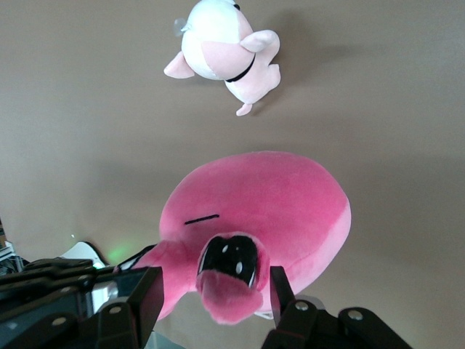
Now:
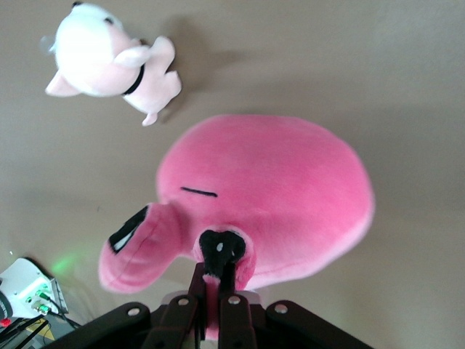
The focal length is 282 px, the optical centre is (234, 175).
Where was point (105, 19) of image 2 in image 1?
[234, 5]
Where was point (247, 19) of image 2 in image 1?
[362, 14]
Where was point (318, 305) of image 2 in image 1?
[397, 320]
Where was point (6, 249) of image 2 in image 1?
[69, 232]
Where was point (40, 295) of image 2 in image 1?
hidden
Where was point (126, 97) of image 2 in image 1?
[230, 85]
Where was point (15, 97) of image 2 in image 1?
[108, 86]
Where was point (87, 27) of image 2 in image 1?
[220, 10]
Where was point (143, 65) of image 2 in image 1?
[257, 53]
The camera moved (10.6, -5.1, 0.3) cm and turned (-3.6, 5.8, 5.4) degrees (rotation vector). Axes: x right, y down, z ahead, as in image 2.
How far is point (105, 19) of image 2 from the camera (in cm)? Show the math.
Match in image 1: (234, 5)
Lens distortion: small
With the camera's turn undone = (234, 5) rotated by (3.6, -5.8, -5.4) degrees = (187, -19)
Shift in x = 187 − 105 = 82 px
Pixels from centre = 187 − 234 = -47 px
Depth = (focal length × move right − pixels from centre × move ahead) ÷ shift = (282 × 10.6 − (-47) × 0.3) ÷ 82 = (2989.2 − (-14.1)) ÷ 82 = 3003.3 ÷ 82 = 36.6 cm
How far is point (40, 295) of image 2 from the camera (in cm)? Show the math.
Match in image 1: hidden, so can't triangulate
Depth by eye ≈ 92.5 cm
